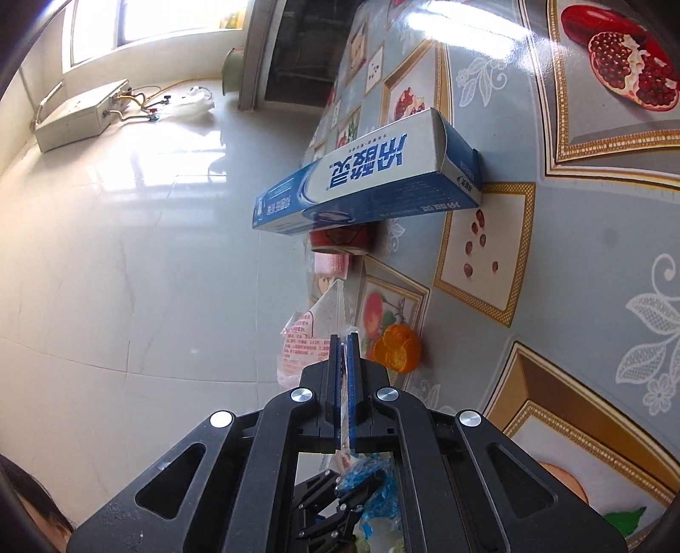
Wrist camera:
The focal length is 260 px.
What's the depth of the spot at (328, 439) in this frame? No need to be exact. approximately 66 mm
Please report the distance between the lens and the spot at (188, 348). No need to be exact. approximately 446 mm
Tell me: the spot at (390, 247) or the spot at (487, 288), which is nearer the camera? the spot at (487, 288)
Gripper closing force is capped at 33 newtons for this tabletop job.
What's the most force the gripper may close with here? The gripper may close with at most 33 newtons.
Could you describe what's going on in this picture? A black gripper reaches over a table covered with a fruit-patterned cloth, where a blue and white carton, an orange cup-shaped item and a plastic bag with red print are lying. Beyond the table is a pale, shiny tiled floor, with a light-coloured box trailing cables near a bright window.
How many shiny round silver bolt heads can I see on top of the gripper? Four
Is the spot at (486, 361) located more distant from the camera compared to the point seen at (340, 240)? nope
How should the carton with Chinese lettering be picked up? Gently, across its narrow sides
